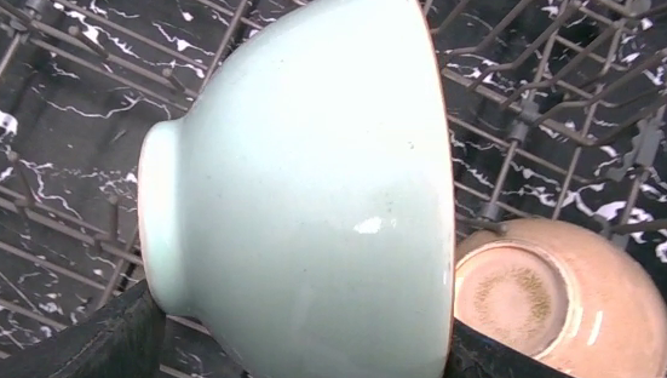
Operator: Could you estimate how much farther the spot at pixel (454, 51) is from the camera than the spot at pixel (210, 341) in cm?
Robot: 8 cm
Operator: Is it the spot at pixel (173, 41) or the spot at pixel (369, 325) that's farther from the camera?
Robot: the spot at pixel (173, 41)
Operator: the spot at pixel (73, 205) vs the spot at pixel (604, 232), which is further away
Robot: the spot at pixel (604, 232)
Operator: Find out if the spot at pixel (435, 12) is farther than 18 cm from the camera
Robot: yes
